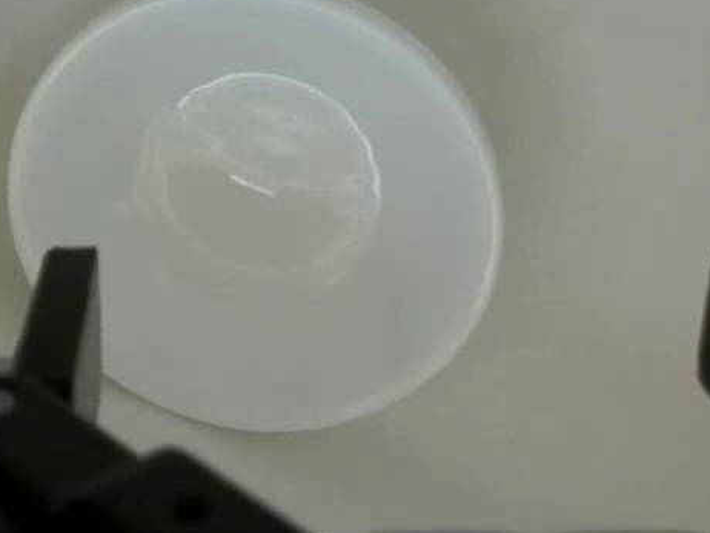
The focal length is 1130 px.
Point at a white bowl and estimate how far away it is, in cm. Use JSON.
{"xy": [251, 146], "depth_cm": 32.4}
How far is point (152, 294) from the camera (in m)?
0.344
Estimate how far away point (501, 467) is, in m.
0.368
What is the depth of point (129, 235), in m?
0.337
